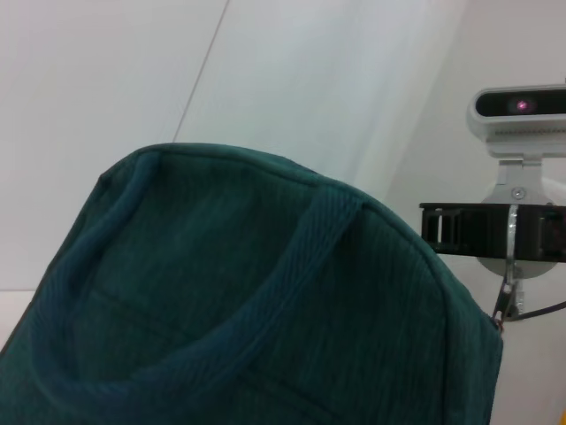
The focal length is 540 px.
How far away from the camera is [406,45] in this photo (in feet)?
3.754

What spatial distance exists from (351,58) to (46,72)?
60.5cm

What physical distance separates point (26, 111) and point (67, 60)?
0.056 m

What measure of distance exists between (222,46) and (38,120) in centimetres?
24.6

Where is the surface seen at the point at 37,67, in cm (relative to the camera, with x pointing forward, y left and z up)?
(44.0, 19.4, 11.9)

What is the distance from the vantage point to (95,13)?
1.532ft

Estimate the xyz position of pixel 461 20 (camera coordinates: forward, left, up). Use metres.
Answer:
(1.436, -0.485, 0.513)

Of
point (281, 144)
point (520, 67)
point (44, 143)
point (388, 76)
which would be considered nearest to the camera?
point (44, 143)

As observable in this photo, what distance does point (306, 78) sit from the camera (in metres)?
0.827

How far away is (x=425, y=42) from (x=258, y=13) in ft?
2.308

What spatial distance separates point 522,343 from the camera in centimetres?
135.0

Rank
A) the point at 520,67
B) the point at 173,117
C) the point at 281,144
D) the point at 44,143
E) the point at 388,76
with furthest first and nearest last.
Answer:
the point at 520,67 > the point at 388,76 > the point at 281,144 > the point at 173,117 > the point at 44,143

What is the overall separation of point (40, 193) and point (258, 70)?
0.334m

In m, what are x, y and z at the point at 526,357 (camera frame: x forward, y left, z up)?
(1.346, -0.616, -0.352)

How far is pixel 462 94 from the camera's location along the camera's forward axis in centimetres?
143.2

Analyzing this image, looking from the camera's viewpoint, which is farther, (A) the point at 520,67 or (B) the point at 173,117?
(A) the point at 520,67

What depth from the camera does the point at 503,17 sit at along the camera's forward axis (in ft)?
4.682

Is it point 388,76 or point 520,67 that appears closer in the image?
point 388,76

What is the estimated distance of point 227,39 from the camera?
2.068 ft

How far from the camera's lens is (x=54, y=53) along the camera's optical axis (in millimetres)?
448

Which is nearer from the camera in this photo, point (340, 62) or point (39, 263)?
point (39, 263)

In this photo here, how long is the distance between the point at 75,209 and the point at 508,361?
118.3cm

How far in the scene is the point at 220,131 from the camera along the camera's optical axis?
2.253 ft
